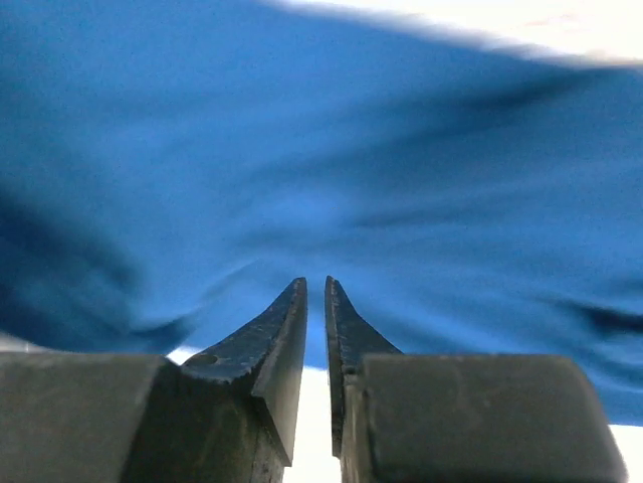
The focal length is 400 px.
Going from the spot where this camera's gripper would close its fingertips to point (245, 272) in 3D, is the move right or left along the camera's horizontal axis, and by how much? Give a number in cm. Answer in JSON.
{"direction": "left", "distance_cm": 4.0}

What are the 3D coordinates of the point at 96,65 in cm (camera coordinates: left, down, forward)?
(9.5, -7.1, 16.0)

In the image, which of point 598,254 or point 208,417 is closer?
point 208,417

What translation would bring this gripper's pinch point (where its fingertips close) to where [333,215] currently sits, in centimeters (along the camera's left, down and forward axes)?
(-0.7, -3.0, 3.8)

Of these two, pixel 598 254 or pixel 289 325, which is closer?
pixel 289 325

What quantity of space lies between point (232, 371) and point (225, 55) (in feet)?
0.42

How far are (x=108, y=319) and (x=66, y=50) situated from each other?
15.4cm

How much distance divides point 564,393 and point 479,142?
0.470 feet

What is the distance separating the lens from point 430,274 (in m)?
0.20

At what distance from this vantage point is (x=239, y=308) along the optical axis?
23.0cm

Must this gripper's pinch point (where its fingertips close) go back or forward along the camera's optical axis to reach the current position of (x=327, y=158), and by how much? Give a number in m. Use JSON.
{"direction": "forward", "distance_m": 0.022}

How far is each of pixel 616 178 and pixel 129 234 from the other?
0.757 ft

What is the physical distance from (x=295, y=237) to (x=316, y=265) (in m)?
0.02

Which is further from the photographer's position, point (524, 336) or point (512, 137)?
point (524, 336)

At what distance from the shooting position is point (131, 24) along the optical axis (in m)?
0.15

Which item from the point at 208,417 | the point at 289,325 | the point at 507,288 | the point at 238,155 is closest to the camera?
the point at 208,417

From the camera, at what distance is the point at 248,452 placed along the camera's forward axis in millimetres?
72

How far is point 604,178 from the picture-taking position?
16.1 cm

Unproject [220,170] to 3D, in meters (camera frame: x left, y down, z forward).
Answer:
(0.050, -0.032, 0.181)

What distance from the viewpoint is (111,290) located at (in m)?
0.23

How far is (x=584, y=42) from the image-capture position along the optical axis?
13.8cm

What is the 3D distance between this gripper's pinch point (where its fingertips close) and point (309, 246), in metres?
0.05

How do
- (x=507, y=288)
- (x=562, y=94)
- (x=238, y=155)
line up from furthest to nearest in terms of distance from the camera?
(x=507, y=288) > (x=238, y=155) > (x=562, y=94)

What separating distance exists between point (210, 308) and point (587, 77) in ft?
0.70

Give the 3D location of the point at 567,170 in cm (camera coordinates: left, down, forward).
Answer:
(-9.8, -2.8, 16.1)

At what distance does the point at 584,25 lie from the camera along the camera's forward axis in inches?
5.33

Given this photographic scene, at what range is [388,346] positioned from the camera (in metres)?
0.09
